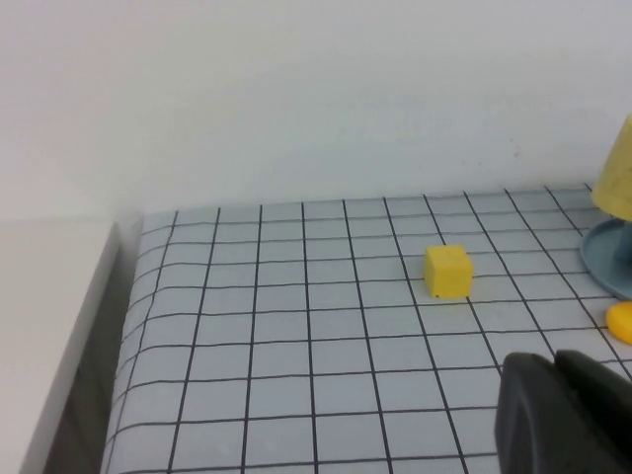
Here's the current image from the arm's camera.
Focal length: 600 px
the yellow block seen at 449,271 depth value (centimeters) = 50.2
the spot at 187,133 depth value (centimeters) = 61.6
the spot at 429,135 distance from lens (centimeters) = 64.1
